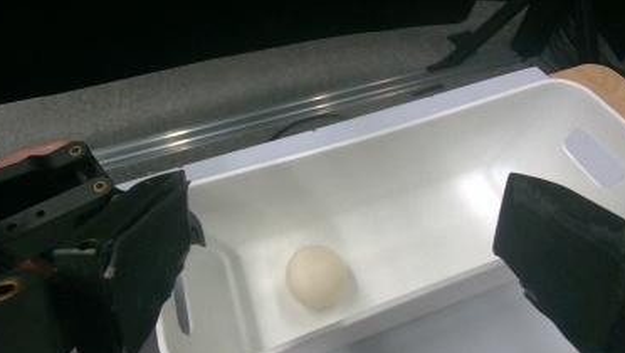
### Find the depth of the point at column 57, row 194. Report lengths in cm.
It's about 16.2 centimeters away.

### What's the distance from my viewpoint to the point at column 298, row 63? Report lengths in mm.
Somewhere near 1365 millimeters.

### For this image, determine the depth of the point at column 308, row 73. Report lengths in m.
Roughly 1.338 meters from the viewpoint.

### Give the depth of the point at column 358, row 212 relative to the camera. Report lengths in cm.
About 28.9 centimeters.

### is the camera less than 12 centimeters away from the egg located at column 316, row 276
nope

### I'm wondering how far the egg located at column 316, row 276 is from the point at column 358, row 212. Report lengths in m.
About 0.060 meters, straight-line.

